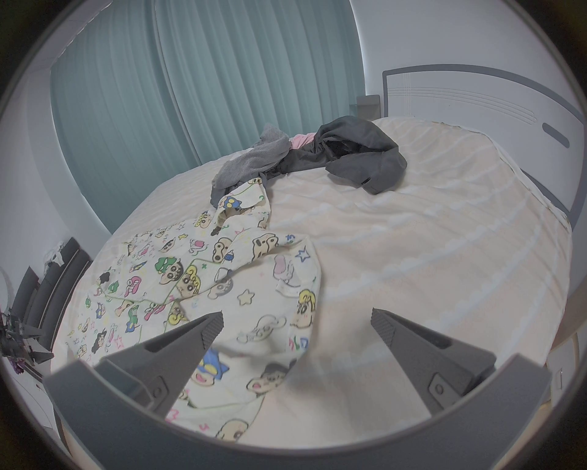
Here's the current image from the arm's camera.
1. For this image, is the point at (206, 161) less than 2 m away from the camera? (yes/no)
Yes
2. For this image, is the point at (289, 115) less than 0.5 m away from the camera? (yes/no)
No
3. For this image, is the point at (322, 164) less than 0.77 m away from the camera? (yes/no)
Yes
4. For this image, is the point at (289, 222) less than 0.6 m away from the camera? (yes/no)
Yes
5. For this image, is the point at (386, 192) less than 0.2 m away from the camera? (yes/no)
No
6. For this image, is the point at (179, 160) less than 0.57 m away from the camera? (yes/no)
No
